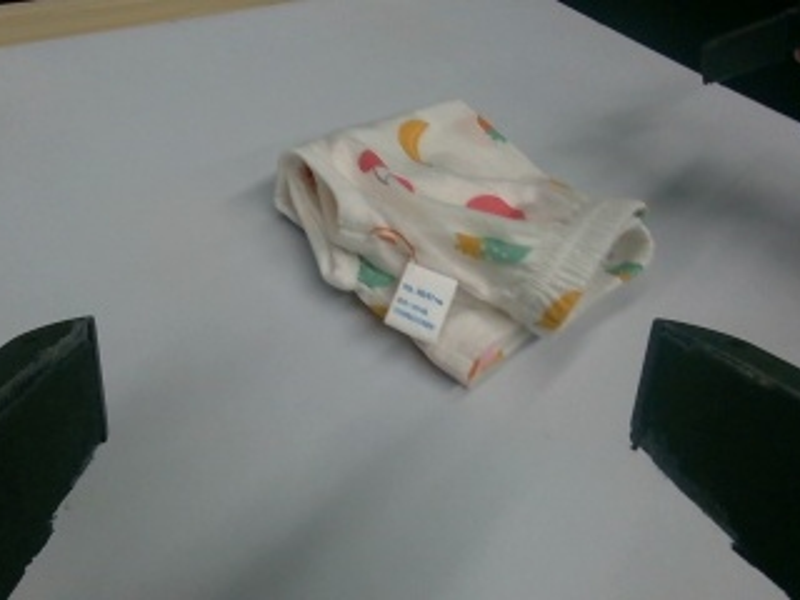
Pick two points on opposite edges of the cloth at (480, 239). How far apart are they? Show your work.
Real span: about 13.0 cm
Edge pixels: (340, 132), (577, 313)
Span in the image = sqrt((577 - 340)^2 + (313 - 132)^2) = 298 px
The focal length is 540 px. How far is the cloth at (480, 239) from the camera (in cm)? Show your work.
Distance from the camera = focal length * real span / span in the image = 540 * 13.0 / 298 = 23.6 cm
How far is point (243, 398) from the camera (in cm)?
18.5
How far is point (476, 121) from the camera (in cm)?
31.6
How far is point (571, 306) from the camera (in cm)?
20.0
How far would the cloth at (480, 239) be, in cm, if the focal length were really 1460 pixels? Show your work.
Distance from the camera = focal length * real span / span in the image = 1460 * 13.0 / 298 = 63.7 cm
